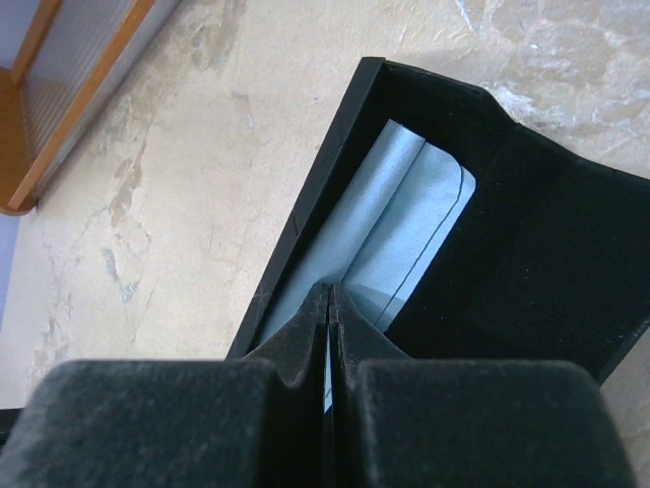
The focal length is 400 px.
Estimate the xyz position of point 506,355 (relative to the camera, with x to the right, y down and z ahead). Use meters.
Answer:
(0.051, 0.031, 0.116)

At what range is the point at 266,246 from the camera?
19.2 cm

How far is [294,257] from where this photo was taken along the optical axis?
0.452 ft

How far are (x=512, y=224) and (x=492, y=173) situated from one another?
1.6cm

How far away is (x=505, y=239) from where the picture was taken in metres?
0.118

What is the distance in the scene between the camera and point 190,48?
0.837 feet

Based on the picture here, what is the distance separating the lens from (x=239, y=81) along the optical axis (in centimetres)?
21.8

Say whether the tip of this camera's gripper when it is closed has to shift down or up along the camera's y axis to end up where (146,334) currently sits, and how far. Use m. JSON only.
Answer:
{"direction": "down", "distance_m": 0.041}

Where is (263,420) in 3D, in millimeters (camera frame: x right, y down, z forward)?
(-6, 14, 33)

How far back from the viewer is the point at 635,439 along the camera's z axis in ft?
0.321

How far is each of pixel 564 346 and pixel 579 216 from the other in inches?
1.39

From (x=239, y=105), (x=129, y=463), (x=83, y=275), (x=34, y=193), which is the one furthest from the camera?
(x=34, y=193)

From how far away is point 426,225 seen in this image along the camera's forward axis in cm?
13.2

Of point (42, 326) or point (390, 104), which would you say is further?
point (42, 326)

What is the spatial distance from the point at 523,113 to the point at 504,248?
1.67 inches

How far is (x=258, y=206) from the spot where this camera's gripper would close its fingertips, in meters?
0.070

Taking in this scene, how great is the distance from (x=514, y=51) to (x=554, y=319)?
83 mm

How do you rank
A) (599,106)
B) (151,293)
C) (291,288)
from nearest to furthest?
(599,106) < (291,288) < (151,293)

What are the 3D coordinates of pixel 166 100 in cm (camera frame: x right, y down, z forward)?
(-11.3, -10.2, 27.1)

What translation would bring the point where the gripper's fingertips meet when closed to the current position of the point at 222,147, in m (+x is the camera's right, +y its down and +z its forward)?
(-0.059, -0.072, 0.072)

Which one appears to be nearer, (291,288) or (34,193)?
(291,288)

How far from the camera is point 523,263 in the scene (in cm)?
11.5

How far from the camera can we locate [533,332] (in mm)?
111

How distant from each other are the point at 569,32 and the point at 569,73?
1.3 centimetres

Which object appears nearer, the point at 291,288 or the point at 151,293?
the point at 291,288

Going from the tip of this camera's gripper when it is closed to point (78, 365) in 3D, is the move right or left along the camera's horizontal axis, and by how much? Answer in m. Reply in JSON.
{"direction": "left", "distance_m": 0.021}

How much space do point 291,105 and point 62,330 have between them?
1.061ft
